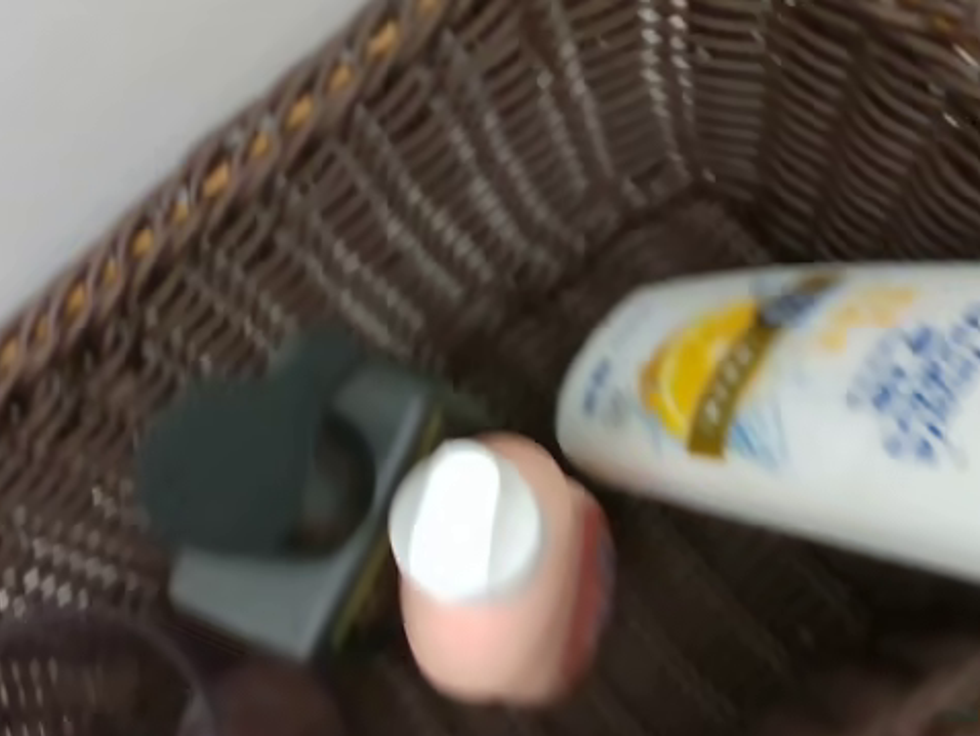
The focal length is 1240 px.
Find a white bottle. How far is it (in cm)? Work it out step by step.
Pixel: (954, 419)
Edges: (855, 547), (926, 265)
Size in pixels = sqrt((926 - 855)**2 + (547 - 265)**2) = 291 px
Actual size ~ 5.6 cm
Depth = focal length * actual size / size in pixels = 1240 * 5.6 / 291 = 23.9 cm
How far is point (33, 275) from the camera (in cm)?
38.5
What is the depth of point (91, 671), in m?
0.351
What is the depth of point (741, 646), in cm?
33.2
